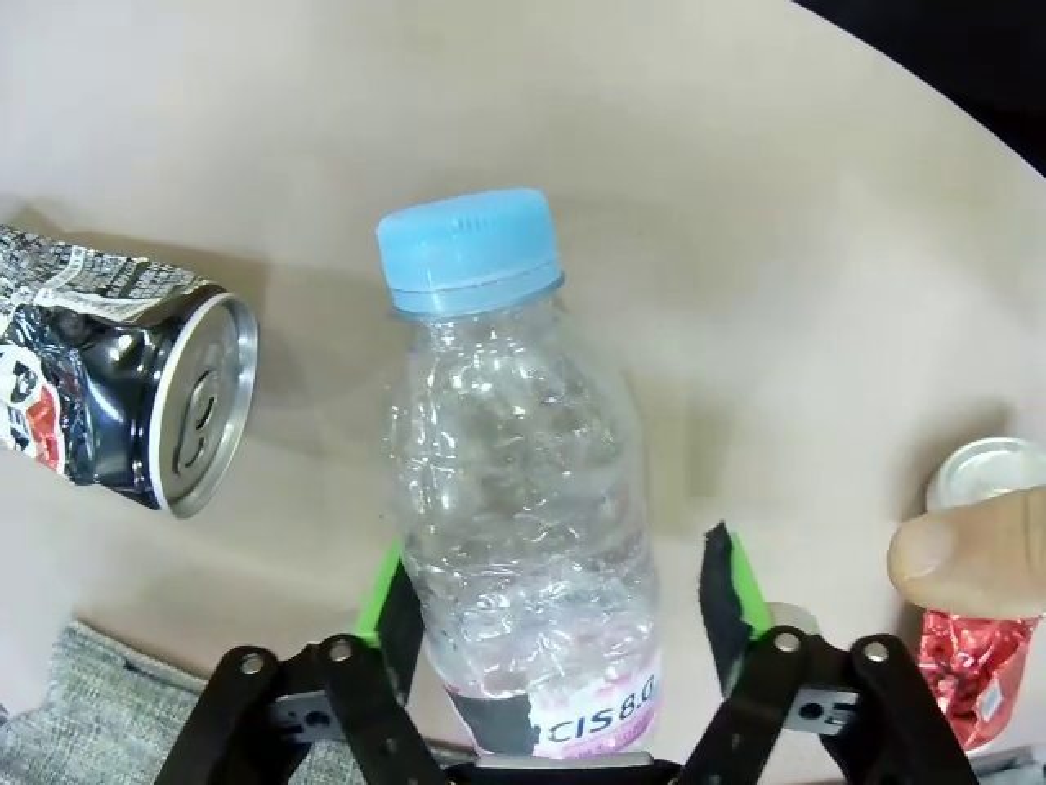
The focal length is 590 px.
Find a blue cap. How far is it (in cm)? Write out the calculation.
Pixel: (478, 252)
Opposite edges: (384, 271), (555, 237)
Apparent size = √((555 − 384)² + (271 − 237)²) = 174 px
Real size ≈ 2.9 cm
Depth = focal length × real size ÷ apparent size = 590 × 2.9 ÷ 174 = 9.8 cm
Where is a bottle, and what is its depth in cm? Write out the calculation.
Pixel: (517, 457)
Opposite edges: (392, 488), (644, 463)
Apparent size = √((644 − 392)² + (488 − 463)²) = 253 px
Real size ≈ 4.9 cm
Depth = focal length × real size ÷ apparent size = 590 × 4.9 ÷ 253 = 11.4 cm
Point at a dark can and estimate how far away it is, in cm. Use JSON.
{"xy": [128, 355], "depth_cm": 9.4}
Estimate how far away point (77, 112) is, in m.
0.109
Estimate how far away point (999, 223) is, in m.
0.121
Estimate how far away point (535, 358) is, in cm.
10.3
